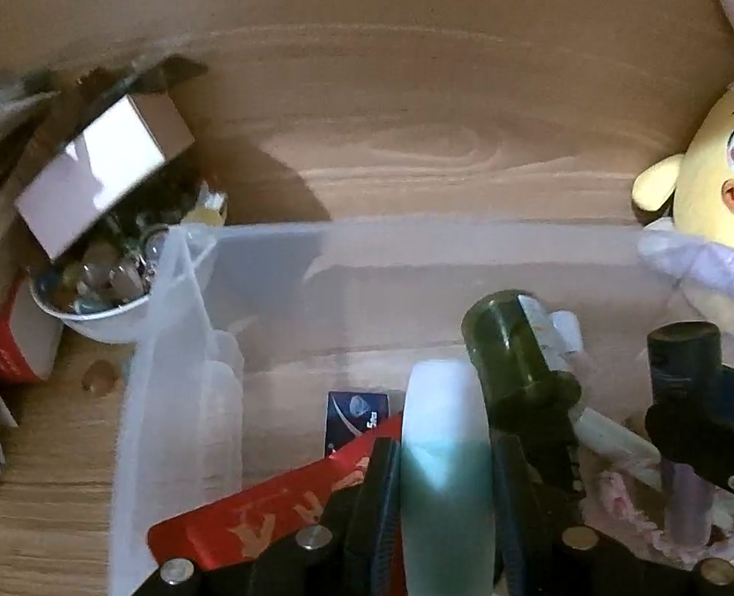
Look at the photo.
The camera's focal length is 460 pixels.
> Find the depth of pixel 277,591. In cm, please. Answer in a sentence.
From the viewpoint of this photo, pixel 277,591 is 6.3 centimetres away.
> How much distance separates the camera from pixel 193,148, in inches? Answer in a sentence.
Relative to the camera, pixel 193,148 sits at a depth of 9.3 inches.
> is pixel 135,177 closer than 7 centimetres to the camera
No.
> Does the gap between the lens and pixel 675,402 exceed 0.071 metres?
Yes.
